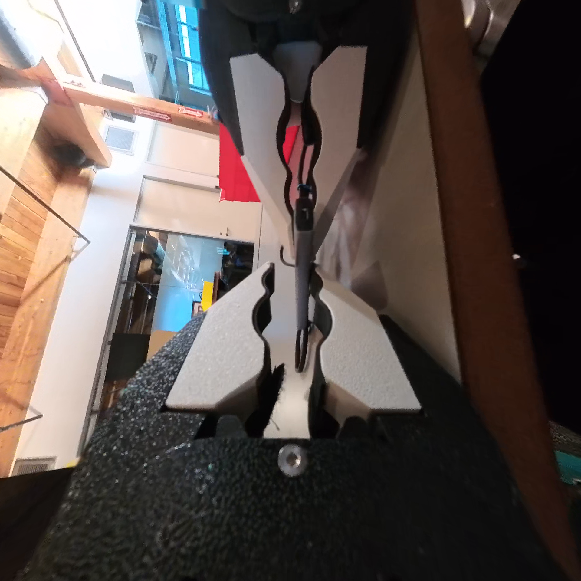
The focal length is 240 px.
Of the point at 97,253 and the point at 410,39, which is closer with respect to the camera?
the point at 410,39

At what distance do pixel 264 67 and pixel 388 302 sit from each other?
126mm

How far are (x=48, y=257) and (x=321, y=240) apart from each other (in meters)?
4.81

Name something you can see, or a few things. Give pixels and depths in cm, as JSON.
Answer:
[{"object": "worktop", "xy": [408, 220], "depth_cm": 10.2}, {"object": "grey hub", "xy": [302, 283], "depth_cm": 13.7}, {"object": "black plug", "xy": [304, 215], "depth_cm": 11.1}]

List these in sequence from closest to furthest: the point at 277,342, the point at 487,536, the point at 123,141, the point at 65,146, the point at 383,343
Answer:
the point at 487,536 → the point at 383,343 → the point at 277,342 → the point at 65,146 → the point at 123,141

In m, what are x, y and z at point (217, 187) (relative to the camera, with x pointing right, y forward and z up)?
(-1.342, 4.494, 1.905)

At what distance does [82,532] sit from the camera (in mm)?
43

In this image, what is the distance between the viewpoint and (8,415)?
2971mm

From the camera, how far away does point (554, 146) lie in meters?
0.10

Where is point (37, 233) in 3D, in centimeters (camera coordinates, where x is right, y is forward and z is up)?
(-356.2, 343.8, 80.0)

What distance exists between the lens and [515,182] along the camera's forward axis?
0.11 meters

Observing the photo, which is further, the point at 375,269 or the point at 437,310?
the point at 375,269

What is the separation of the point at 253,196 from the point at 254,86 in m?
0.31

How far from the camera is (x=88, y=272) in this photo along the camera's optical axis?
365.5cm

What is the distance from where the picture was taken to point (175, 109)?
3.18 m

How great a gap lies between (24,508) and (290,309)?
25.10 inches

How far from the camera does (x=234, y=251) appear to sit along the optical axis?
440.7cm

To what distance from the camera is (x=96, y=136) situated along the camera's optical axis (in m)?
3.60
